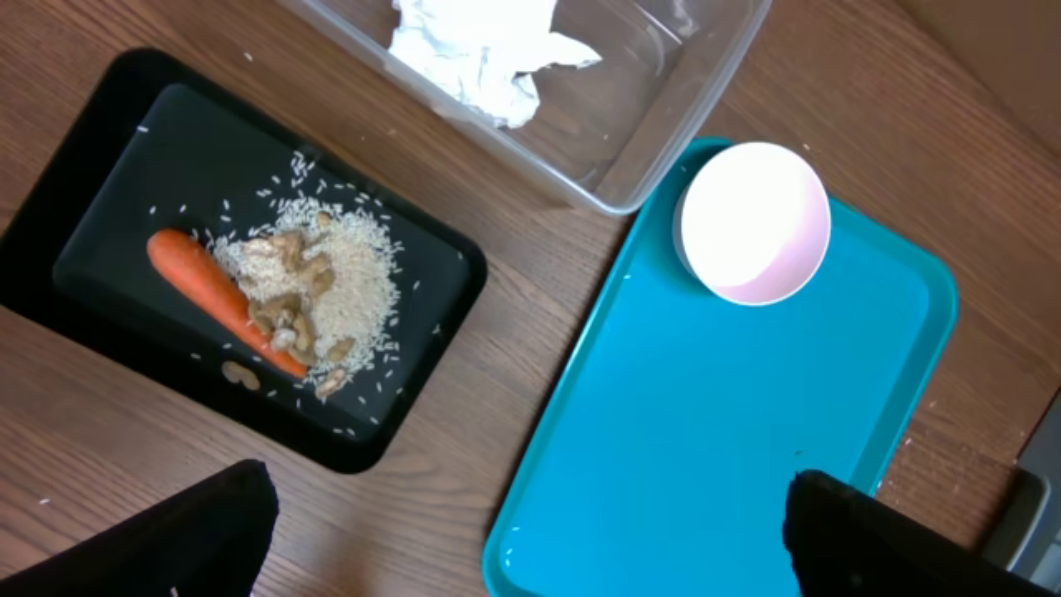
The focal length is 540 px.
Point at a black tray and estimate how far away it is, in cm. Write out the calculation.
Position in the image: (204, 155)
Endpoints: (168, 385), (313, 145)
Apparent size = √((313 - 168)² + (385 - 145)²) = 280 px
Actual size ≈ 19.9 cm
Depth = focal length × actual size / apparent size = 540 × 19.9 / 280 = 38.4 cm
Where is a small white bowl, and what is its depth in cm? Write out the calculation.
Position in the image: (753, 221)
Endpoints: (700, 279), (812, 167)
Apparent size = √((812 - 700)² + (279 - 167)²) = 158 px
Actual size ≈ 11.5 cm
Depth = focal length × actual size / apparent size = 540 × 11.5 / 158 = 39.3 cm
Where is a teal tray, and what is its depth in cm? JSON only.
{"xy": [720, 395], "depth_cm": 45.5}
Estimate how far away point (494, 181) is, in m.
0.412
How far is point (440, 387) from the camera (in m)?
0.417
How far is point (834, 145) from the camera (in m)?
0.457
